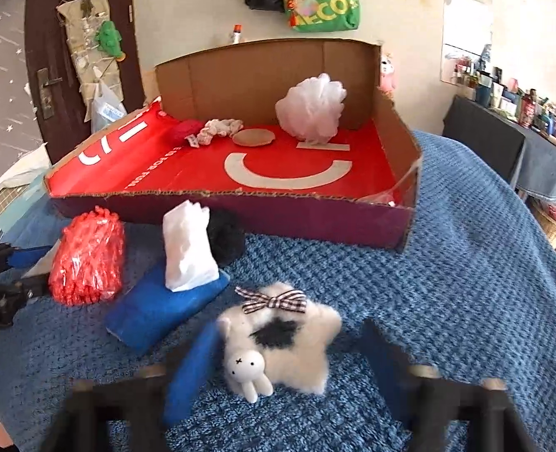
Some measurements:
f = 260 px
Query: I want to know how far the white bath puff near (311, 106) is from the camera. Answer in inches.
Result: 10.7
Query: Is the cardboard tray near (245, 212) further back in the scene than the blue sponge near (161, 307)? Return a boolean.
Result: true
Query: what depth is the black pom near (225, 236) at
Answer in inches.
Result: 5.9
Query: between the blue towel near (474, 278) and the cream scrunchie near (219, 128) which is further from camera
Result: cream scrunchie
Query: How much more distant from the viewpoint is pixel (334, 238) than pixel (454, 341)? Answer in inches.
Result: 2.4
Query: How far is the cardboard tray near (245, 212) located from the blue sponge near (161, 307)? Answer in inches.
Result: 3.0
